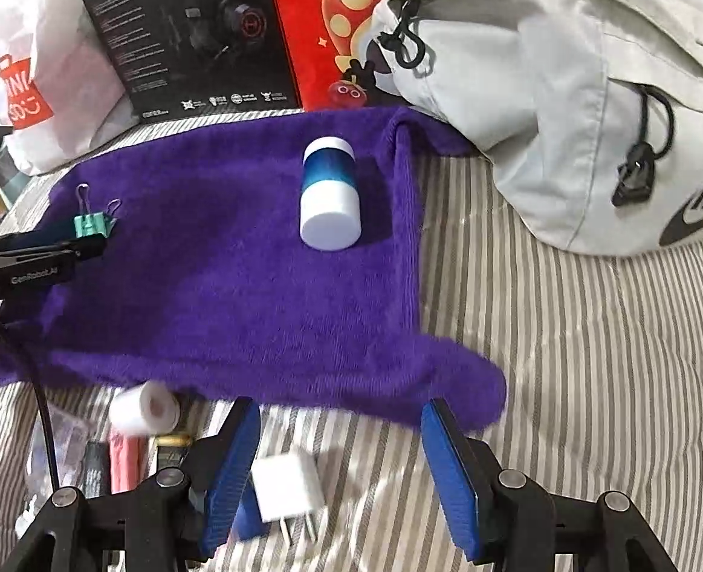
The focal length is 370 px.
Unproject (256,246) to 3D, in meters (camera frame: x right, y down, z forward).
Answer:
(-0.063, -0.027, 0.240)

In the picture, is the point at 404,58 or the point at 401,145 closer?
the point at 404,58

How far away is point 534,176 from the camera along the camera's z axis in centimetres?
18.9

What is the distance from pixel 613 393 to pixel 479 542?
16.4 cm

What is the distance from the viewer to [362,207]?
0.24 m

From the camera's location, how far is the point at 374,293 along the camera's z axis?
8.30 inches

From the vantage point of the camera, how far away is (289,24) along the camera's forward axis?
25.0 cm

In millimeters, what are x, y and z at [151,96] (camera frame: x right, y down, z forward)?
(-224, -219, 338)

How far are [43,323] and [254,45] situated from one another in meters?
0.30

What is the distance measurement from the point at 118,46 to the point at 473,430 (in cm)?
46.4

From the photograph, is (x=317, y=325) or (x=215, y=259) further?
(x=215, y=259)

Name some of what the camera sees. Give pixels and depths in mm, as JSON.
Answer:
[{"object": "blue-and-white bottle", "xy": [329, 194], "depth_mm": 209}, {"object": "white roll", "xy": [145, 411], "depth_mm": 160}, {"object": "striped bedding", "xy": [605, 413], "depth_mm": 161}, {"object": "grey drawstring bag", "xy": [605, 111], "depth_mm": 132}, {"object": "white charger plug", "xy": [288, 488], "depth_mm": 142}]

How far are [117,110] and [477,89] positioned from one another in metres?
0.40

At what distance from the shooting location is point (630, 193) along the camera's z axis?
0.499ft

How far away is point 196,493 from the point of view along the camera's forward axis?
67mm

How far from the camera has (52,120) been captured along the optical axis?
11.40 inches

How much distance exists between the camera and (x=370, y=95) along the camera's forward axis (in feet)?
0.95
